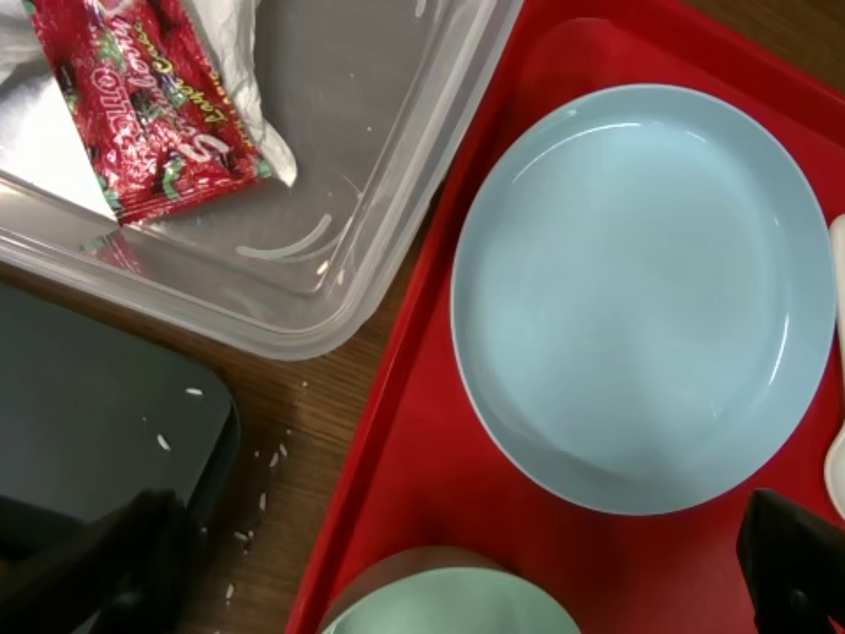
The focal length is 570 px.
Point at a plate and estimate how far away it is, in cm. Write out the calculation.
Position in the image: (645, 279)
Endpoints: (643, 85), (643, 513)
Size in pixels = 513 − 85 = 428 px
Real size ≈ 19.0 cm
Depth = focal length × real size / size in pixels = 570 × 19.0 / 428 = 25.3 cm
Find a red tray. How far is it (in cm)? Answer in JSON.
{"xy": [639, 573], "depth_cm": 27.7}
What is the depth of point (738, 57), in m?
0.259
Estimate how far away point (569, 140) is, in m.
0.250
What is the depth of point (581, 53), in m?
0.254
